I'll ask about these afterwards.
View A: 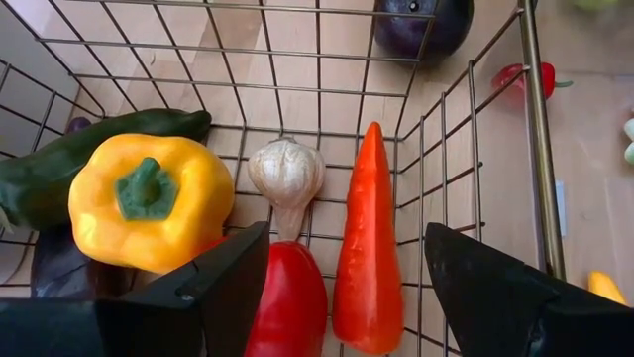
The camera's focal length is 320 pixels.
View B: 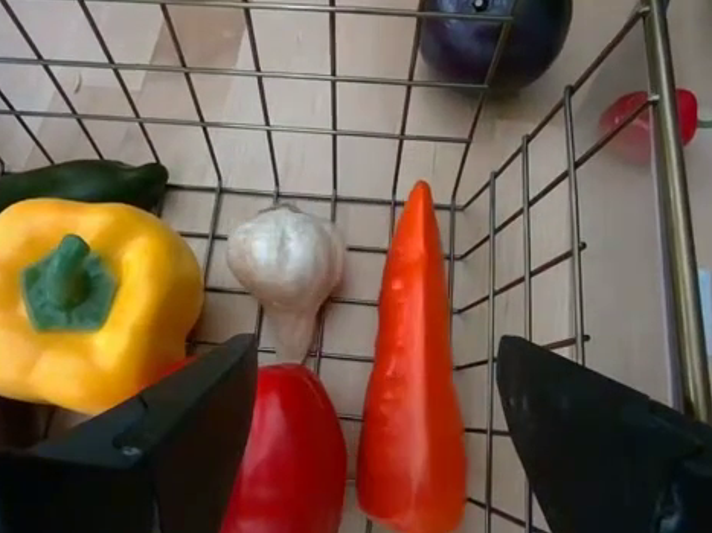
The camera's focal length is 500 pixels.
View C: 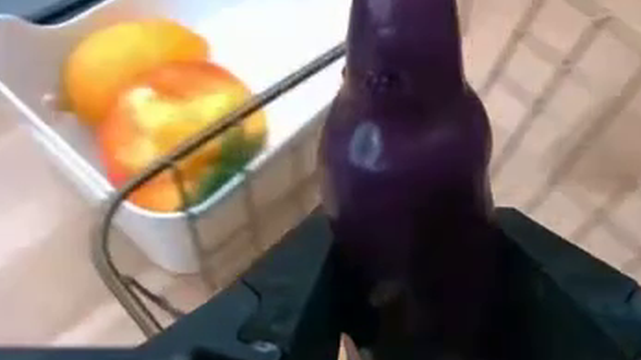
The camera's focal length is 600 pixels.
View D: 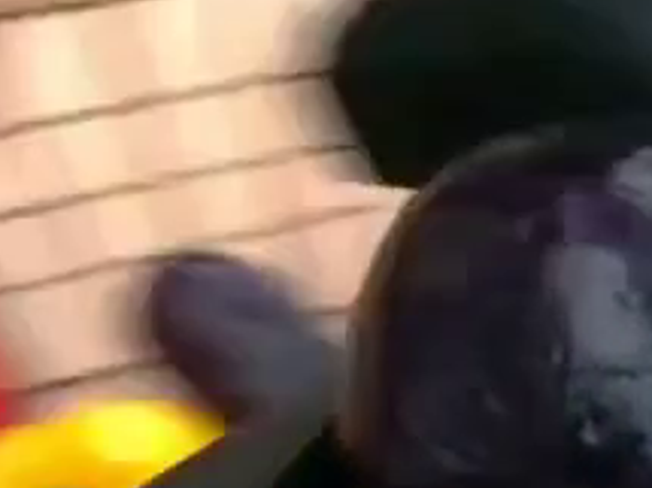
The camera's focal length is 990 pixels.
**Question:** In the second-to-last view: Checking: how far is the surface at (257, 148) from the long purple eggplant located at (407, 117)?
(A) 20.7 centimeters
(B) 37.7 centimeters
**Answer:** A

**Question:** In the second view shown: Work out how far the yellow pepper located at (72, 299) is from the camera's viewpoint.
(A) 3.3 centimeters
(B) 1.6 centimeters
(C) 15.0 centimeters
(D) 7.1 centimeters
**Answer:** C

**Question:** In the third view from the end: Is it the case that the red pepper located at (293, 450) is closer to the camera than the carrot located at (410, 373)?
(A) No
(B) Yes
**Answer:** B

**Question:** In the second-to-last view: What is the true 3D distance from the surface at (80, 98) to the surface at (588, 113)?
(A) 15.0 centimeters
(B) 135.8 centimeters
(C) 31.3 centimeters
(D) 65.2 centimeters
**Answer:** C

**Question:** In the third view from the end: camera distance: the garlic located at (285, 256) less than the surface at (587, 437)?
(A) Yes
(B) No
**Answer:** B

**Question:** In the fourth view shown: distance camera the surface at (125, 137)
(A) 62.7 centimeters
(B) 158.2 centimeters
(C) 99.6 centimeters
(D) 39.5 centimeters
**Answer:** D

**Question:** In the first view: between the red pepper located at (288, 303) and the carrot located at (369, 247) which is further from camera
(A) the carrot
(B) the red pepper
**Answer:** A

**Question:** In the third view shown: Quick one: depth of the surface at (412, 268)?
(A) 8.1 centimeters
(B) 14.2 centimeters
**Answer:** A

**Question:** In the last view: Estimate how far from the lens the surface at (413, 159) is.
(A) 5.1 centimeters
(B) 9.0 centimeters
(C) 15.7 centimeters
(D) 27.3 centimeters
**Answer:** C

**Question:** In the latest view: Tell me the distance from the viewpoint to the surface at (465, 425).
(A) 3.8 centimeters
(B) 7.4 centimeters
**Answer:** B

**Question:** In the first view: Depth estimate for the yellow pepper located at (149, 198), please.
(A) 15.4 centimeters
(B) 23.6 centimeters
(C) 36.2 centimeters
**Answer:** A

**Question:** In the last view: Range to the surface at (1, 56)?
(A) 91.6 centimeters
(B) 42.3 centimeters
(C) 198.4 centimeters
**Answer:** B

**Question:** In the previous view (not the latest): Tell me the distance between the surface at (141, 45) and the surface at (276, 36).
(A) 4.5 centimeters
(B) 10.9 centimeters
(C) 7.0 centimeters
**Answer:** B

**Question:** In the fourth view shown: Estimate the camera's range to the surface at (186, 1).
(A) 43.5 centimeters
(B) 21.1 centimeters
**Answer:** A

